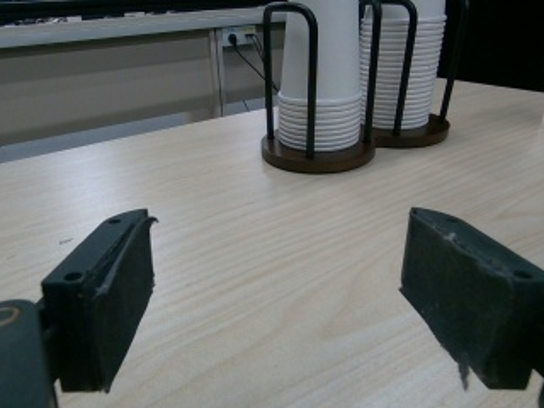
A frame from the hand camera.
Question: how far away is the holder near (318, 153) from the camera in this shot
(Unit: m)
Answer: 0.32 m

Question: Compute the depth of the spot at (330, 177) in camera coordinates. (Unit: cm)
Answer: 31 cm

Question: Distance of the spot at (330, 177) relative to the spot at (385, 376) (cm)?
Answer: 18 cm

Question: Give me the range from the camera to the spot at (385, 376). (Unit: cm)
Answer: 15 cm

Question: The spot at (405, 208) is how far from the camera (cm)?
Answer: 26 cm

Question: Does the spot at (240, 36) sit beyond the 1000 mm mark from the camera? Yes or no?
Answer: Yes

